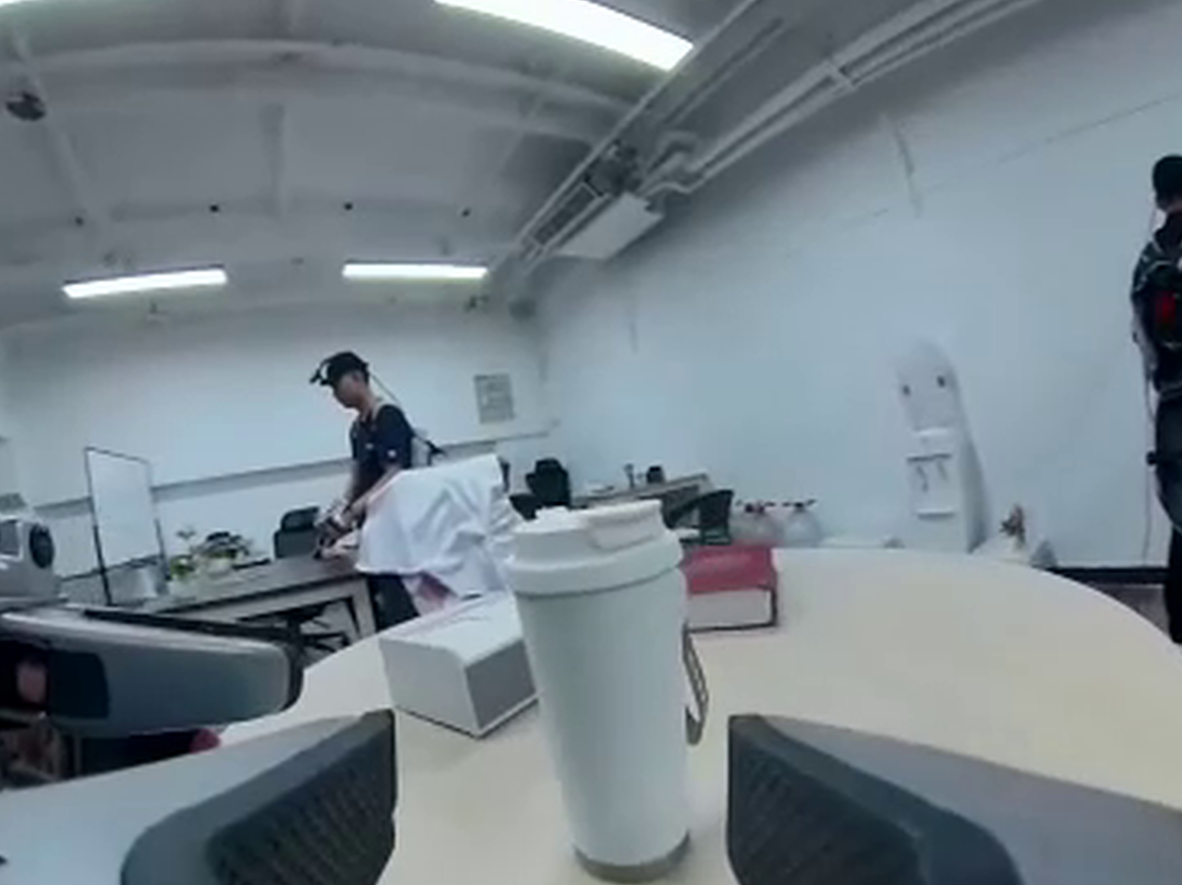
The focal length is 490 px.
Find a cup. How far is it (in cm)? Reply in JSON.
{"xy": [608, 684], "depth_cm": 21.4}
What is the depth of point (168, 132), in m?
2.385
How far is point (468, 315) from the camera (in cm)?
568.6
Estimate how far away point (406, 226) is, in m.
4.211
